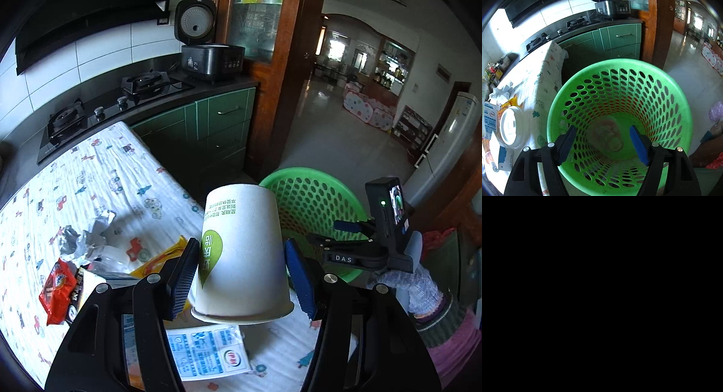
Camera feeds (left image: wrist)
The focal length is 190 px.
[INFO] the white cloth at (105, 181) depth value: 0.311 m.
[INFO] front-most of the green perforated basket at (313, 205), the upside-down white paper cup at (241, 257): The upside-down white paper cup.
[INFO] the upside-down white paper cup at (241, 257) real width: 0.051 m.
